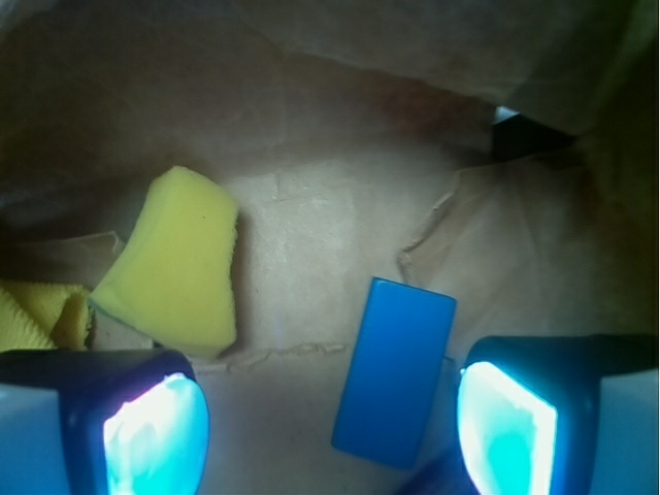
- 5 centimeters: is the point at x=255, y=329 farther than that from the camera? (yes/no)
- Yes
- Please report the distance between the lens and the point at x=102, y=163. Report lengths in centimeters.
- Roughly 12.5 centimeters
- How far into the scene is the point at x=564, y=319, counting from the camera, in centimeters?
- Roughly 12.6 centimeters
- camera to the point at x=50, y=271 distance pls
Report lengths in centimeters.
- Roughly 12.9 centimeters
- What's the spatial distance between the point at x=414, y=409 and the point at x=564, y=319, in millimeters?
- Roughly 71 millimeters
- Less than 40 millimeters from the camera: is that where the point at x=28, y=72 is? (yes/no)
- No
